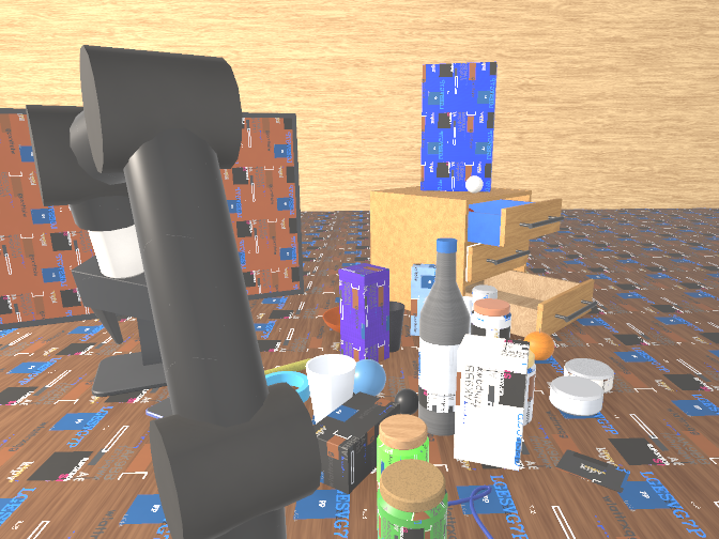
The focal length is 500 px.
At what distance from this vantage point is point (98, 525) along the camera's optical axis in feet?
1.996

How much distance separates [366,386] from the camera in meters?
0.850

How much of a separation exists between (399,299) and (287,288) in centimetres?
38.8

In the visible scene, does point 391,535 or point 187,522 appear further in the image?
point 391,535

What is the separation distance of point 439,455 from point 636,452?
28.8 cm

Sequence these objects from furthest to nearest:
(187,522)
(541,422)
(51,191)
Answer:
1. (541,422)
2. (51,191)
3. (187,522)

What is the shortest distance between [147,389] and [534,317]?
0.796 m

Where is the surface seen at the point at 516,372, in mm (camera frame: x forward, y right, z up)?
(643, 206, -136)

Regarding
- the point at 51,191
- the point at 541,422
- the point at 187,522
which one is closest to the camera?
the point at 187,522

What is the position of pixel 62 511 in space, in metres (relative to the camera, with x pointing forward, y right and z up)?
(0.634, -0.364, -0.299)

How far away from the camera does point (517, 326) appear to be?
1.114 meters

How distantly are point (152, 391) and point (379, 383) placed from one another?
41.7cm

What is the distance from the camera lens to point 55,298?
3.023 feet

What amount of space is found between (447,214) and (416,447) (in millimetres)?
693

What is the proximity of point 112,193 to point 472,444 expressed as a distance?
0.549 metres

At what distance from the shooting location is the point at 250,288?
1039 millimetres

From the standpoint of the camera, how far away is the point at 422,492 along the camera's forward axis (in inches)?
19.51

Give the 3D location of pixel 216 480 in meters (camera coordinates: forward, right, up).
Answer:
(0.355, -0.100, -0.148)

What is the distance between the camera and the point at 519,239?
3.748ft

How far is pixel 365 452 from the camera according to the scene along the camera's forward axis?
664 mm

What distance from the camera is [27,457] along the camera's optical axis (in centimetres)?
74.6

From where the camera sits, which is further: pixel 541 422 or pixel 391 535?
pixel 541 422

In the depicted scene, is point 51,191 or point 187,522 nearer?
point 187,522
